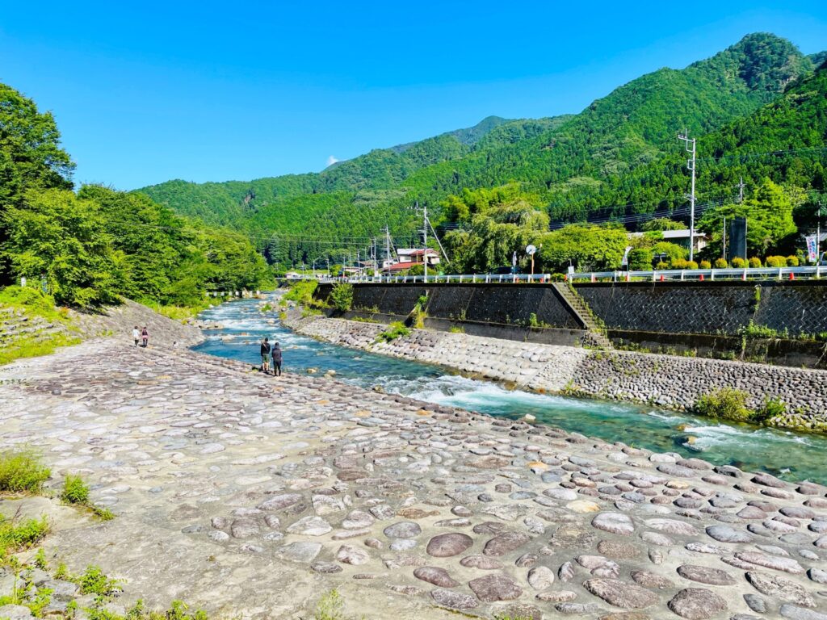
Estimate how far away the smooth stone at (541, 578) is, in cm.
487.5
